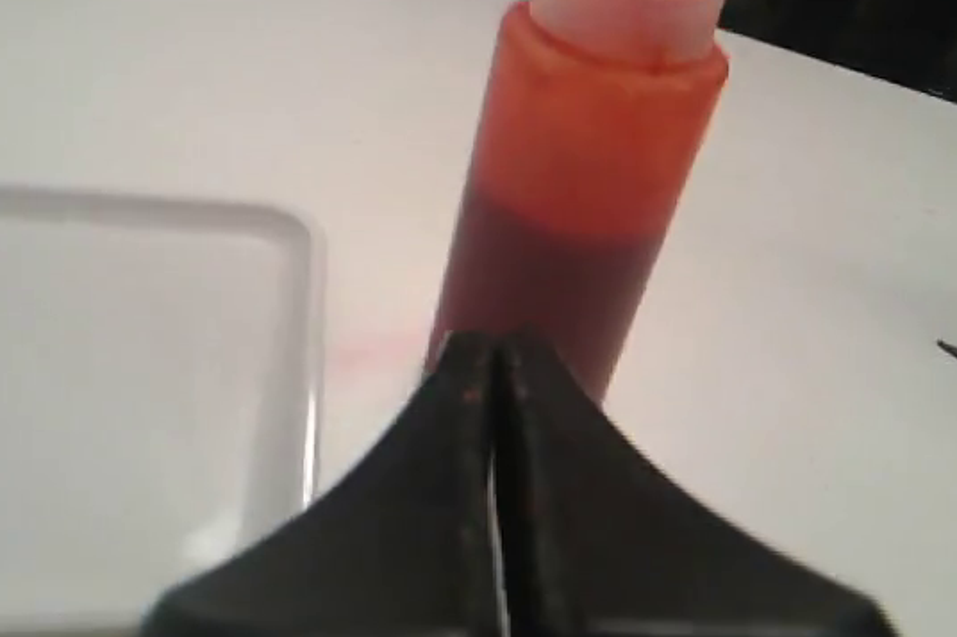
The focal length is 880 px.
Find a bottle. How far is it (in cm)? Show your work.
Location: (609, 65)
Edges: (490, 81), (706, 130)
Size in pixels = √((706 − 490)² + (130 − 81)²) = 221 px
True size ≈ 6.4 cm
Distance from the camera = focal length × true size / size in pixels = 880 × 6.4 / 221 = 25.5 cm
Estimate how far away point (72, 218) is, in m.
0.364
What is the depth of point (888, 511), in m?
0.319
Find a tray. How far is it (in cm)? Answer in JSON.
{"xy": [122, 347], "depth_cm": 31.0}
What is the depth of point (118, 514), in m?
0.254
